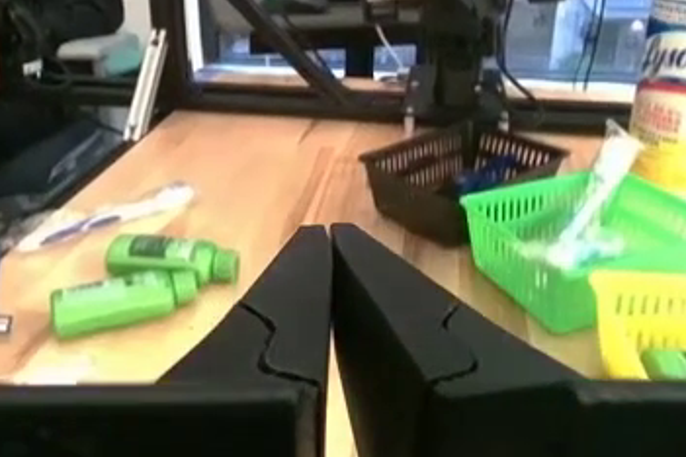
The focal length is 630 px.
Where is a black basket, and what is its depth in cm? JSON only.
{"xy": [448, 155], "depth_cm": 63.5}
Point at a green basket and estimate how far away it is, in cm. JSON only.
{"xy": [675, 233], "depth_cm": 47.0}
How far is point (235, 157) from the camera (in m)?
0.716
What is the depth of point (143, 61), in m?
0.824
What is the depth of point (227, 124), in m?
0.822
